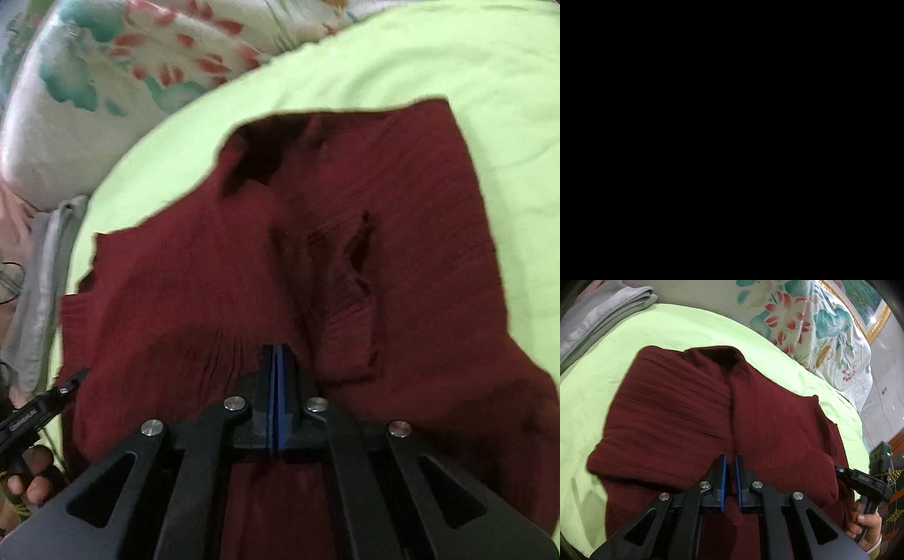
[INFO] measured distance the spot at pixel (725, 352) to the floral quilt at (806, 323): 348 millimeters
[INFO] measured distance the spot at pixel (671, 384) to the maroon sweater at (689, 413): 38 millimeters
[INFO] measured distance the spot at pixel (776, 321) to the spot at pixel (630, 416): 440 millimeters
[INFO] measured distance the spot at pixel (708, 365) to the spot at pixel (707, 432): 102 millimeters
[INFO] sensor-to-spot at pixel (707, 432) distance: 133 millimeters
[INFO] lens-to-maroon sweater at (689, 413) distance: 128 millimeters
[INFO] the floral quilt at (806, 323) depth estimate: 279 millimeters
